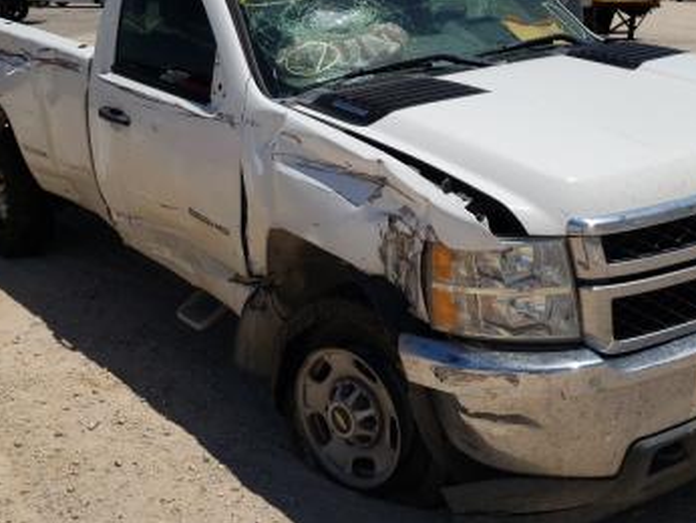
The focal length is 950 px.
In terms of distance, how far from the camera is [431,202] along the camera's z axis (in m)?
2.61

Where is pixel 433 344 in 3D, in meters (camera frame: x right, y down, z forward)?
(0.24, 0.23, 2.66)

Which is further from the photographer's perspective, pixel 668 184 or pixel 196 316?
pixel 196 316

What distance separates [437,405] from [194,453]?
4.32 feet

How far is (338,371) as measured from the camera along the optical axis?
321 centimetres

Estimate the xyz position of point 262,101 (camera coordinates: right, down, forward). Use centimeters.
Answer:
(-30, -56, 330)

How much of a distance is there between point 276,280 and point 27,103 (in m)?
2.40

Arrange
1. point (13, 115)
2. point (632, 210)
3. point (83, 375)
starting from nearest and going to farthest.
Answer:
point (632, 210)
point (83, 375)
point (13, 115)

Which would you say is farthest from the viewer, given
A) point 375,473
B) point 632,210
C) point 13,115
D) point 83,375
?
point 13,115

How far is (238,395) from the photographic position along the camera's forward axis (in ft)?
13.6

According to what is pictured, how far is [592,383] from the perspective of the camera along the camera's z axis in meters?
2.52

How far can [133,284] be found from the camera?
5503 millimetres

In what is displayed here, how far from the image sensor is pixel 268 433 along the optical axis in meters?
3.83

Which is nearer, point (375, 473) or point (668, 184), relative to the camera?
point (668, 184)

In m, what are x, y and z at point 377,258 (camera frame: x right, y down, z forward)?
(0.09, -0.01, 2.81)

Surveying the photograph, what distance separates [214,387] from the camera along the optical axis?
424 centimetres

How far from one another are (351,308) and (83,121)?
212cm

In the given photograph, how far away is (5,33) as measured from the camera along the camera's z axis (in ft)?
17.2

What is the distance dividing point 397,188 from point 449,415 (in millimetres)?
663

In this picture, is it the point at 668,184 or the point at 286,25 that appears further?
the point at 286,25

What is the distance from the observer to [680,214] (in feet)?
8.39

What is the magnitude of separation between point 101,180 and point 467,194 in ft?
7.64

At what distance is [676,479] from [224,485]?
5.16ft
